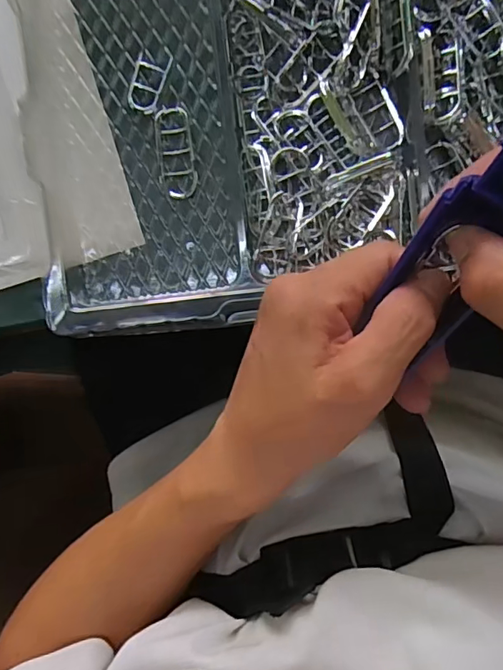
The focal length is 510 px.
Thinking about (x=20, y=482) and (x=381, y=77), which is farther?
(x=20, y=482)

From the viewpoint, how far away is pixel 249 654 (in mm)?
237

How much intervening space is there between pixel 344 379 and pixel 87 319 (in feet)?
0.53

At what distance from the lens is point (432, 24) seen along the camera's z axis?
0.937 ft

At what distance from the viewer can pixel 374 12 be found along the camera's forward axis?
28.3 centimetres

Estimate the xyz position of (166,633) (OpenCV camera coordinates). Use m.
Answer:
(-0.045, 0.158, 0.270)

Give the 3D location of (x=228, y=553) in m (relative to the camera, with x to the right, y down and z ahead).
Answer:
(-0.014, 0.135, 0.314)

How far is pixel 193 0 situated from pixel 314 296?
0.21 m

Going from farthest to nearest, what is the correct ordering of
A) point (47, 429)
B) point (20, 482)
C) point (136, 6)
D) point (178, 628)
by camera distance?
point (47, 429), point (20, 482), point (136, 6), point (178, 628)

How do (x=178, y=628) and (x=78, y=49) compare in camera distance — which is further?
(x=78, y=49)

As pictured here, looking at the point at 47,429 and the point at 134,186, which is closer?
the point at 134,186

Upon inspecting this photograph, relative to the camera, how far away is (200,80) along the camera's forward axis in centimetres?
30.7

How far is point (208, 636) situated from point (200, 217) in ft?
0.76

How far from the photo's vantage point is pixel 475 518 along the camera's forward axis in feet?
0.94

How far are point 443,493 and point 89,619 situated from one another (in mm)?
213

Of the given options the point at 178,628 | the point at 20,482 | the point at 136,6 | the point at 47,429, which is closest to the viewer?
the point at 178,628

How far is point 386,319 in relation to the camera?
0.701 ft

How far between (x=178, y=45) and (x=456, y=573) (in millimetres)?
335

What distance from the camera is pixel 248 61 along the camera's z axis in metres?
0.30

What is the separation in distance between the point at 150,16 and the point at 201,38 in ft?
0.11

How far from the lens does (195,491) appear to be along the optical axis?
10.08 inches

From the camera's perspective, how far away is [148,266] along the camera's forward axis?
31.6 cm

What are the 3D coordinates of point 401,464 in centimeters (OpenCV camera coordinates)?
(9.1, 7.9, 30.9)
